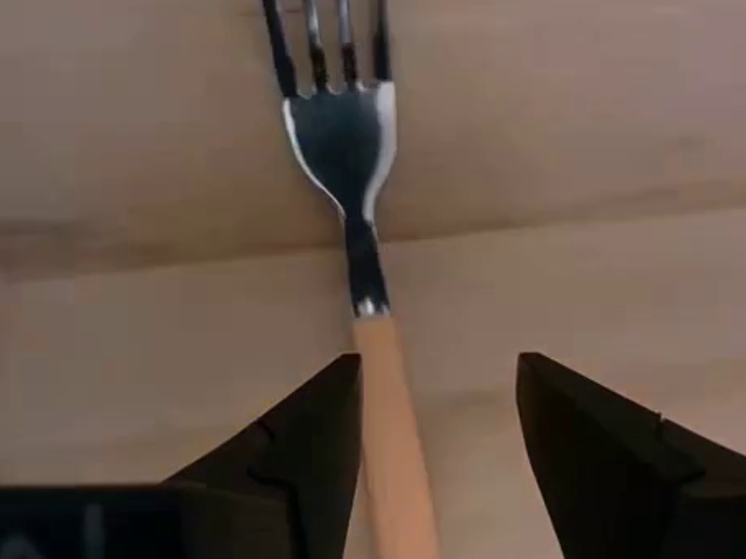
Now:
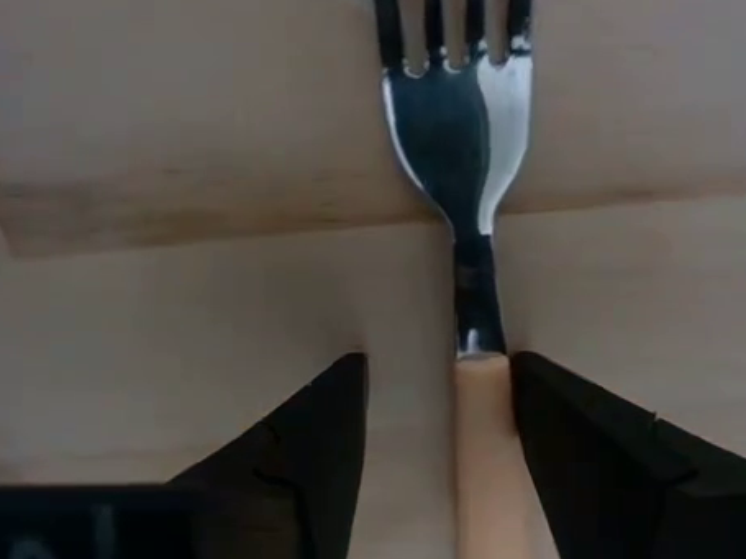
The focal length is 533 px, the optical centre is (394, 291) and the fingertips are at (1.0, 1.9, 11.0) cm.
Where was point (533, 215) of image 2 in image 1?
[415, 242]
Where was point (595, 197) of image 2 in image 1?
[462, 226]
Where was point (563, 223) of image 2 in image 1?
[440, 249]
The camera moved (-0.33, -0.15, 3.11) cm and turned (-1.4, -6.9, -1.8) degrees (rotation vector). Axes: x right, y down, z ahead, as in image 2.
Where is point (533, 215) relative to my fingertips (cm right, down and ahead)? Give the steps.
Same point in image 1: (415, 242)
Lens distortion: small
With the camera's turn undone = (415, 242) rotated by (1.4, 6.9, 1.8) degrees = (482, 230)
Parallax in x = 482 - 533 = -51 px
Pixels from centre = 482 - 394 = 88 px
Depth = (focal length * move right - pixels from centre * move ahead) / parallax = (533 * (-0.33) - 88 * 3.11) / (-51) = (-175.89 - 273.68) / (-51) = -449.57 / (-51) = 8.8 cm
Right of the camera = (x - centre x) * depth / focal length = (533 - 394) * 8.8 / 533 = 2.3 cm
Down from the camera = (y - centre y) * depth / focal length = (215 - 291) * 8.8 / 533 = -1.3 cm
Offset = (right, down, depth) - fingertips = (2.3, -1.3, 8.8) - (1.0, 1.9, 11.0) = (1.3, -3.2, -2.2) cm
Between the fingers? no
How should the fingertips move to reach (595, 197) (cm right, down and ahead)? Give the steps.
Same point in image 1: (462, 226)
Lens distortion: small
With the camera's turn undone = (462, 226) rotated by (1.4, 6.9, 1.8) degrees = (531, 214)
Parallax in x = 531 - 595 = -64 px
Pixels from centre = 531 - 394 = 137 px
Depth = (focal length * move right - pixels from centre * move ahead) / parallax = (533 * (-0.33) - 137 * 3.11) / (-64) = (-175.89 - 426.07) / (-64) = -601.96 / (-64) = 9.4 cm
Right of the camera = (x - centre x) * depth / focal length = (595 - 394) * 9.4 / 533 = 3.5 cm
Down from the camera = (y - centre y) * depth / focal length = (197 - 291) * 9.4 / 533 = -1.7 cm
Offset = (right, down, depth) - fingertips = (3.5, -1.7, 9.4) - (1.0, 1.9, 11.0) = (2.5, -3.6, -1.6) cm
Between the fingers? no
